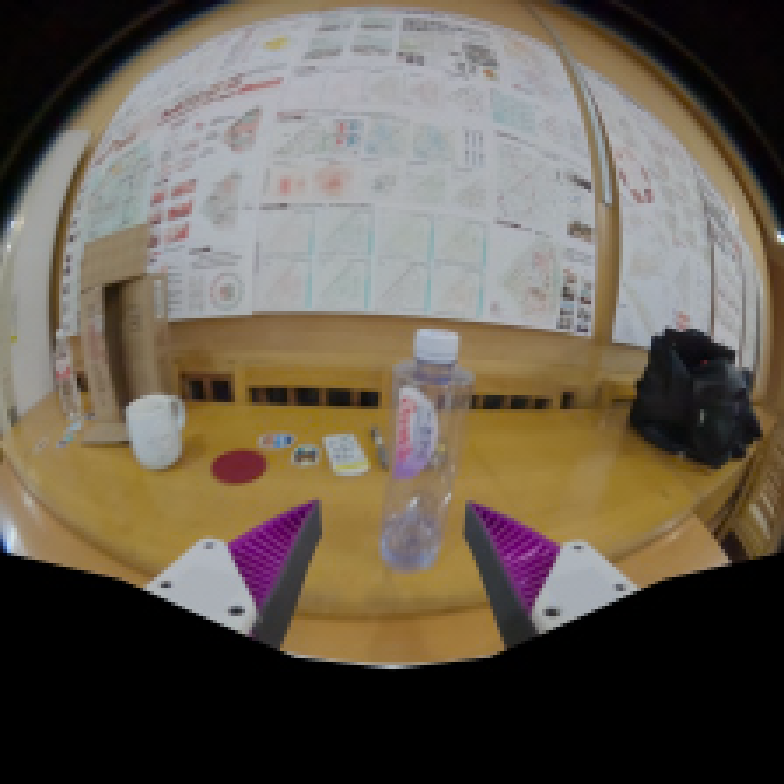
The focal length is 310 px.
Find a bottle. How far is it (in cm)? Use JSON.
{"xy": [432, 397], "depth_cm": 20.5}
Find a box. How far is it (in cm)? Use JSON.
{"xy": [134, 369], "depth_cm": 46.0}
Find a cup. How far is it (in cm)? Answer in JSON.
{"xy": [155, 421], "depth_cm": 33.4}
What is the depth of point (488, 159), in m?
0.515
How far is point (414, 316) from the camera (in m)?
0.633
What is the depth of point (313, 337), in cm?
65.3
